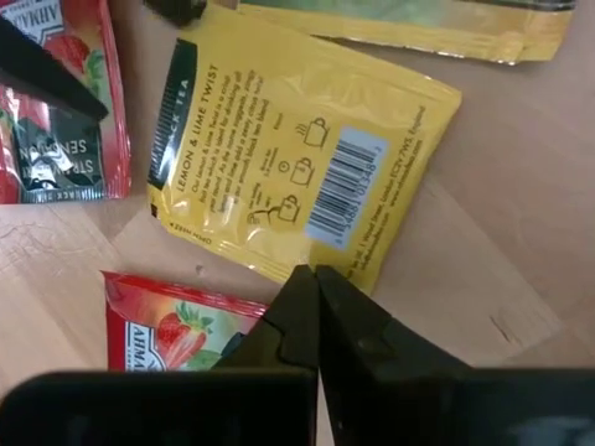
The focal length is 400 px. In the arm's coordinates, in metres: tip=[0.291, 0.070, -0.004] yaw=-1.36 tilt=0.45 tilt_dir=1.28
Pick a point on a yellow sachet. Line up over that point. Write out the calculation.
Yellow sachet: pixel (300, 129)
Going straight down, the gripper lands at: (324, 282)
Gap right in the picture ≈ -0.005 m
Gap up in the picture ≈ 0.043 m
Picture right, in the arm's axes = (cos(yaw), sin(yaw)) = (cos(-1.36), sin(-1.36)) = (0.209, -0.978)
Picture up, in the arm's axes = (-sin(yaw), cos(yaw)) = (0.978, 0.209)
Move = gap right · picture right + gap up · picture up = -0.005 · (0.209, -0.978) + 0.043 · (0.978, 0.209) = (0.041, 0.014) m
Target = tip + move = (0.291, 0.070) + (0.041, 0.014) = (0.332, 0.084) m
Length of the move = √(0.041² + 0.014²) = 0.043 m
Lined up before moving (within 0.02 m)? 0.043 ≥ 0.02, so no
